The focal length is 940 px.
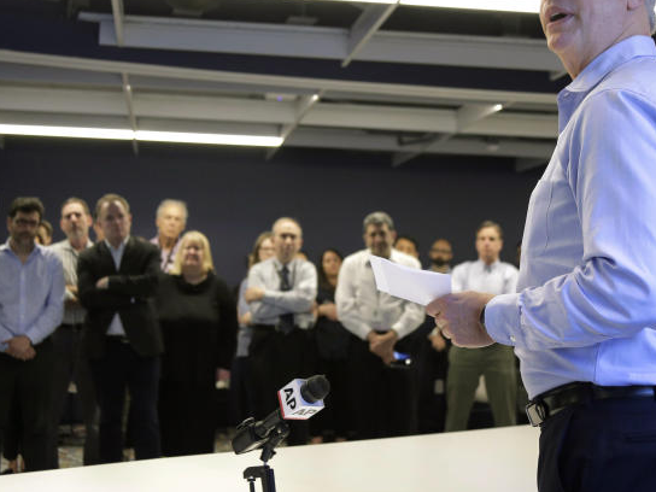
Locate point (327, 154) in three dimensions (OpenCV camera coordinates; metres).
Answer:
(-0.01, -0.97, 9.88)

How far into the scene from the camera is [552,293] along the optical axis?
1303 mm

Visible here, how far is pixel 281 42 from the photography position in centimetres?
586

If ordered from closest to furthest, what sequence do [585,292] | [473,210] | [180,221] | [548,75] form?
[585,292], [180,221], [548,75], [473,210]

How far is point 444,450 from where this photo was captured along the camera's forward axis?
2937 millimetres

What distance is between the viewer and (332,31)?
5843 mm

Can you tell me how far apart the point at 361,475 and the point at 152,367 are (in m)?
2.27

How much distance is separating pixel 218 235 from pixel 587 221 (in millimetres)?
8342

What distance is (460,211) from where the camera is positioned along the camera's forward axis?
10.1 meters

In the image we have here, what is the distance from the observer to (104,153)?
30.6 feet

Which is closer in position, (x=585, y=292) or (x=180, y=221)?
(x=585, y=292)

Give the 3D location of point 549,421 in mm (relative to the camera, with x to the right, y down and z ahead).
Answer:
(327, 259, 1412)

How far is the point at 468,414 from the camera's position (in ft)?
19.1

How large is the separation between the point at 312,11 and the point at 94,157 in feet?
13.7

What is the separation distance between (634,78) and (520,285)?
37 centimetres

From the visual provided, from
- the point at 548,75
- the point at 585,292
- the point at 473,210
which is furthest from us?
the point at 473,210

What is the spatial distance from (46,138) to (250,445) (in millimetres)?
7812

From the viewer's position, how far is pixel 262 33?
585 cm

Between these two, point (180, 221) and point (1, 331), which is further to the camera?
point (180, 221)

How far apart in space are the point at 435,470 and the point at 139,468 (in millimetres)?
787

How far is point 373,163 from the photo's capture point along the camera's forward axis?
1005 cm

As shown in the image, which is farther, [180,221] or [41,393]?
[180,221]

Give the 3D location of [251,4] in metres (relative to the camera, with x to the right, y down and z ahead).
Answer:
(-0.47, -1.49, 5.69)
